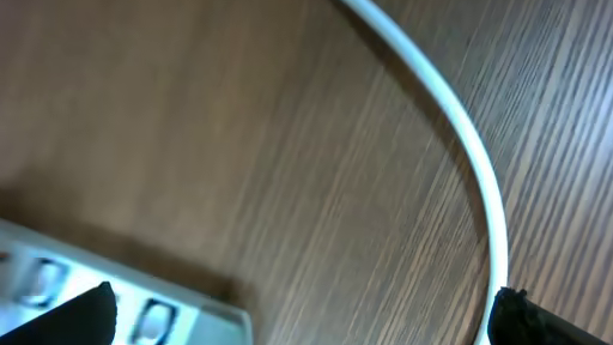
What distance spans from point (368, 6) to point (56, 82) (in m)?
0.160

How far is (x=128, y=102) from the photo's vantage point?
193 millimetres

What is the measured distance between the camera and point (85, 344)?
83mm

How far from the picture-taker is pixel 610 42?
18.7cm

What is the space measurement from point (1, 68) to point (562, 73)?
281 millimetres

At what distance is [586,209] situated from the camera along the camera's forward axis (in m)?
0.190

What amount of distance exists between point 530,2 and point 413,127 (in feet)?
0.273

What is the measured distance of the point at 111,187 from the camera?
0.194m

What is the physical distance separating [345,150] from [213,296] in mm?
98

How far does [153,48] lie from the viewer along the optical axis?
0.191 metres

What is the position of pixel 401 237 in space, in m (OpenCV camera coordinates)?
(0.047, 0.032, 0.192)

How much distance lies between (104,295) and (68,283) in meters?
0.105

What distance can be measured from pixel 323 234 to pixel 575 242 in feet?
0.405

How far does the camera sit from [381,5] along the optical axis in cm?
18.8

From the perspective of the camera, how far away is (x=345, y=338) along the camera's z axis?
19.4cm

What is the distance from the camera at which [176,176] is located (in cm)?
19.3

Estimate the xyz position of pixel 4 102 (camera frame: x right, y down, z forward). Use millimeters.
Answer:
(-154, -36, 194)

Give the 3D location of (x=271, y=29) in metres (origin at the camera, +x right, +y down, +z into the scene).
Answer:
(-0.017, -0.071, 0.190)
